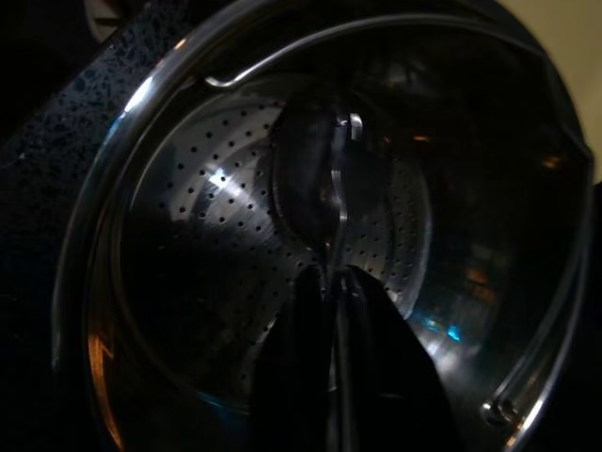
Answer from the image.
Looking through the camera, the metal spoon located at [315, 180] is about 12.0 cm away.
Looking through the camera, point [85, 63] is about 11.9 cm away.
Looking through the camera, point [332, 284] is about 9.4 cm away.
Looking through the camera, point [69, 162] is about 12.1 cm away.
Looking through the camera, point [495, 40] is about 12.0 cm away.
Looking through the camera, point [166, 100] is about 8.9 cm away.
